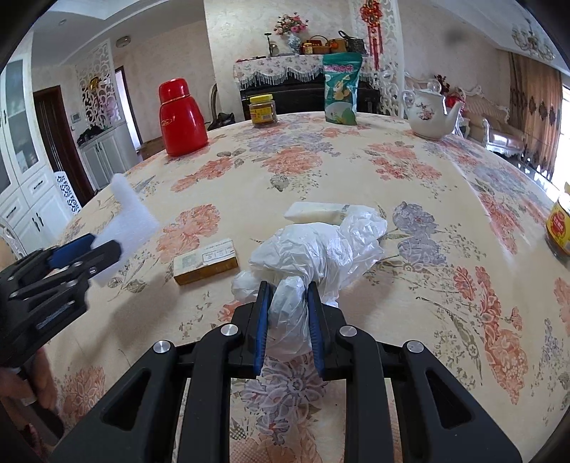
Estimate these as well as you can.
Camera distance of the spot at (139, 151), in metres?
3.116 metres
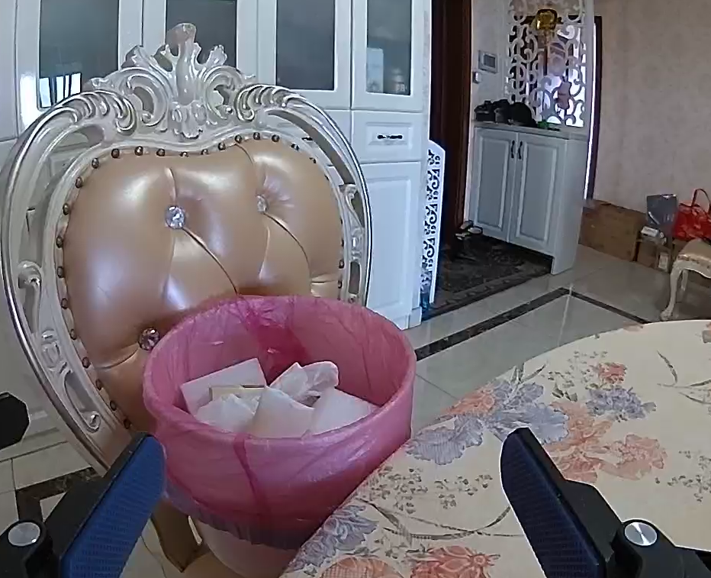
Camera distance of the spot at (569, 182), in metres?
2.927 metres
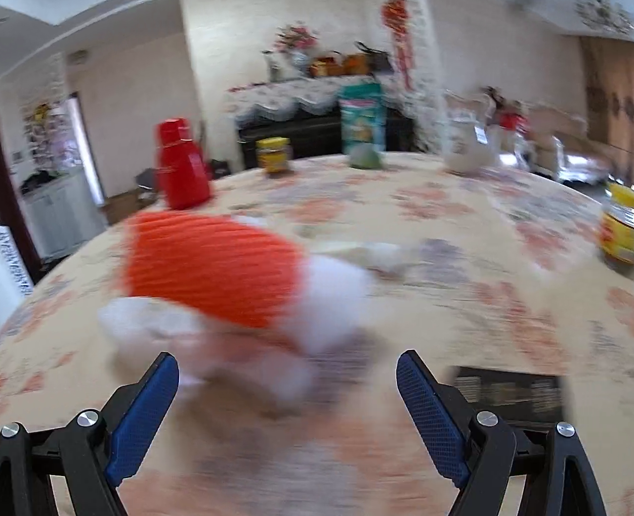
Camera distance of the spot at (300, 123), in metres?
2.347 metres
